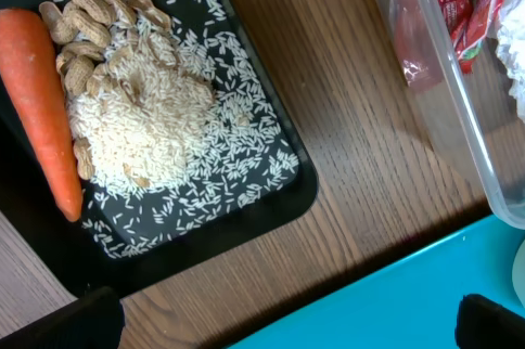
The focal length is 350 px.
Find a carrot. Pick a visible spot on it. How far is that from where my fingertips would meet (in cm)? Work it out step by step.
Where the fingertips would meet: pixel (287, 307), depth ~ 9.5 cm
Carrot: pixel (23, 51), depth ~ 19.8 cm
Forward = object depth - fingertip depth = 19.8 - 9.5 = 10.3 cm
Right of the fingertips ~ -15.1 cm
Down from the fingertips ~ -10.8 cm
Distance = sqrt(forward**2 + right**2 + down**2) = sqrt(10.3**2 + (-15.1)**2 + (-10.8)**2) = 21.2 cm
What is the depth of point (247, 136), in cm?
24.5
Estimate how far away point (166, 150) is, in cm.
23.7
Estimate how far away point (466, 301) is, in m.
0.092
